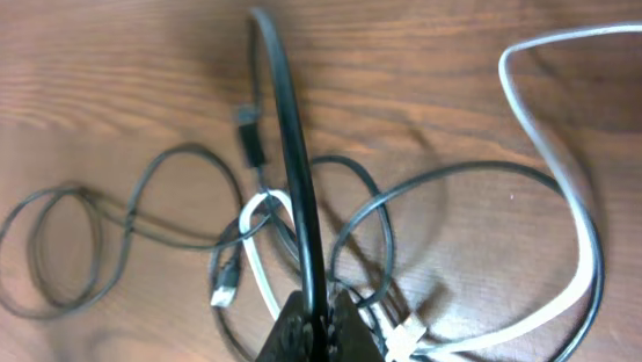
(1) Distance of the spot at pixel column 377, row 190 from camera < 110 millimetres? (Y/N)
Solution: N
(2) What's the z-distance of the spot at pixel column 491, row 15 from the camera in millimeters?
Solution: 230 millimetres
(3) For the spot at pixel column 191, row 89 and the spot at pixel column 608, row 202, which is farther from the camera?
Solution: The spot at pixel column 191, row 89
(4) What's the depth to the spot at pixel column 254, row 226 in millimeters?
Solution: 285 millimetres
